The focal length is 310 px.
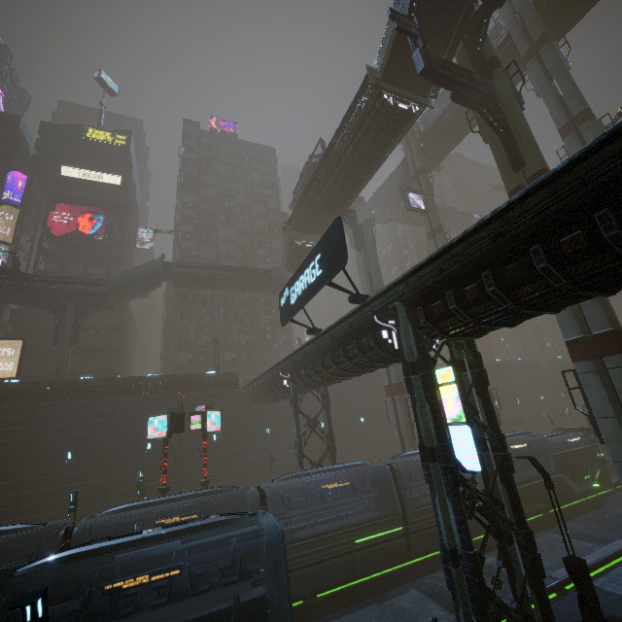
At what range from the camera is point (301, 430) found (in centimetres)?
3575

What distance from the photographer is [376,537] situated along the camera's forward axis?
17.3 meters

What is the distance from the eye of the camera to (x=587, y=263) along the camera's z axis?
671cm

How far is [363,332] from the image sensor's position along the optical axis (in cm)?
1409

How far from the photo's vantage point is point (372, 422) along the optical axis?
130 feet

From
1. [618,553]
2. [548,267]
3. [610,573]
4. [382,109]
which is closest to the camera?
[548,267]

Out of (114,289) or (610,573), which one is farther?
(114,289)

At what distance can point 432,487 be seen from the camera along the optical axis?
34.7 ft

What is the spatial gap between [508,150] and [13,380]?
43458 mm

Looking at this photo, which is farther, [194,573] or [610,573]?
[610,573]

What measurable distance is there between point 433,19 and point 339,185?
40.9 ft

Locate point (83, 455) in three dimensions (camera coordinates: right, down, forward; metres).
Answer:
(-20.20, 12.79, 27.56)

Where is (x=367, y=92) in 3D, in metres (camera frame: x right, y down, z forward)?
(4.10, -15.74, 22.44)

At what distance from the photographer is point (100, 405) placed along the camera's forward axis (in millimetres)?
29125

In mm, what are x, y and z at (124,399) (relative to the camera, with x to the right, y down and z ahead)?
(-17962, 8583, 30016)

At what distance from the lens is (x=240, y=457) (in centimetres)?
3219

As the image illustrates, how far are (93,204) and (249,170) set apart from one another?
89.7 ft

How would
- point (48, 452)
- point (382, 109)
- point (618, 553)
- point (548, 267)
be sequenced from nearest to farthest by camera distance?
point (548, 267), point (618, 553), point (382, 109), point (48, 452)

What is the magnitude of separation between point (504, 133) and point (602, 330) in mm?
12163

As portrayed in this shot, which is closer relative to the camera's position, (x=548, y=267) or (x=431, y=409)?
(x=548, y=267)

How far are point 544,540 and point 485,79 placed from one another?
2941 centimetres

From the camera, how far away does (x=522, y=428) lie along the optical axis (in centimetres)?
4906

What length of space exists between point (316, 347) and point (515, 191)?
48.2 ft
